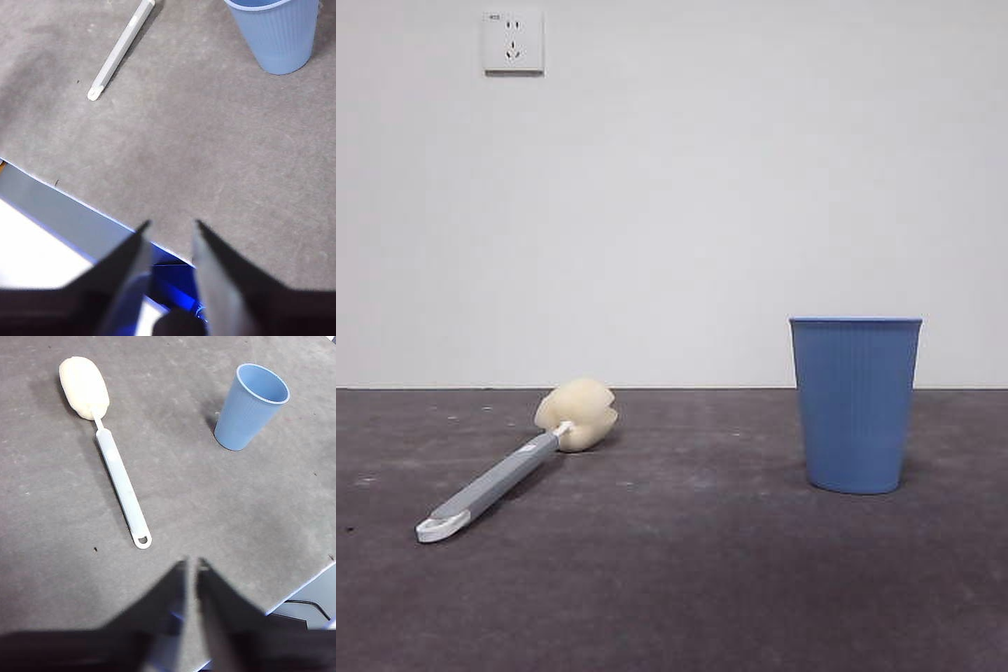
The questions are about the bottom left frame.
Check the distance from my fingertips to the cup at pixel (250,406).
13.7 inches
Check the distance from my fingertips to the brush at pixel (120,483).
10.4 inches
